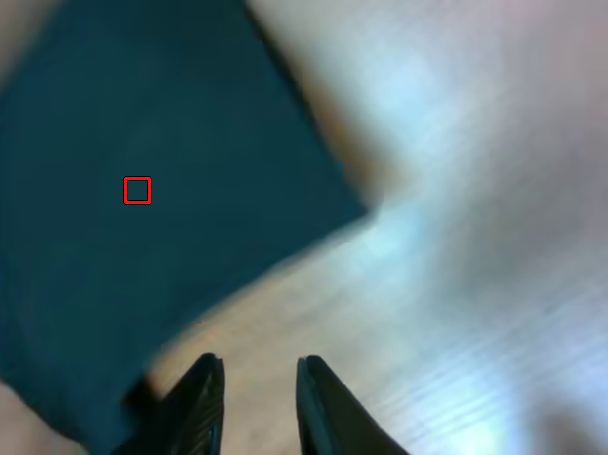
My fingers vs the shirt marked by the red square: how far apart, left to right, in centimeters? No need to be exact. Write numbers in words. left: fourteen centimetres
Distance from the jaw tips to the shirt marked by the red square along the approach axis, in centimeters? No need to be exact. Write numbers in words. thirty-six centimetres
